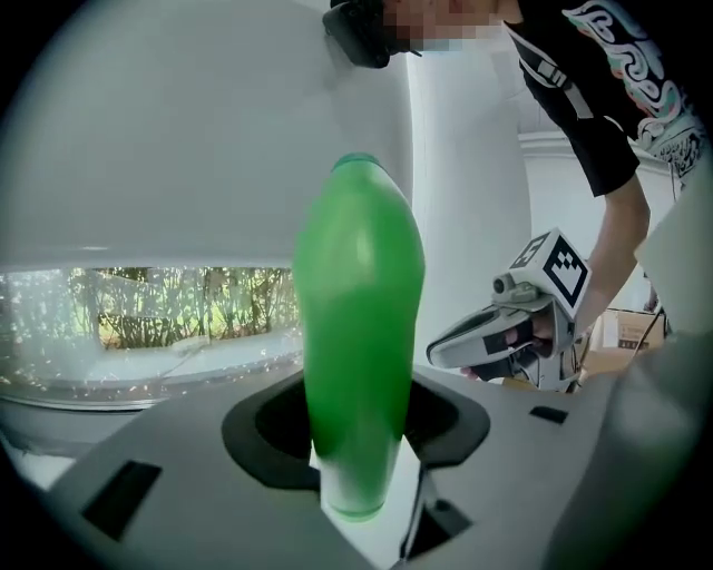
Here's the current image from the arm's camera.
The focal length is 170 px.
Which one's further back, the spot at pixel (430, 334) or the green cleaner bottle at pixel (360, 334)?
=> spot at pixel (430, 334)
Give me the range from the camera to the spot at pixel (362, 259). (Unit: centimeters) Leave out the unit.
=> 6.6
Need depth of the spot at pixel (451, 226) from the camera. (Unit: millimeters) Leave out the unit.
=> 330
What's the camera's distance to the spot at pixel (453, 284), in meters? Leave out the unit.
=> 0.340
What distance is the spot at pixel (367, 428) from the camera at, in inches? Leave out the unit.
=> 2.7
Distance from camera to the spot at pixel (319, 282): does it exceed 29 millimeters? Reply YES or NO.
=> YES.
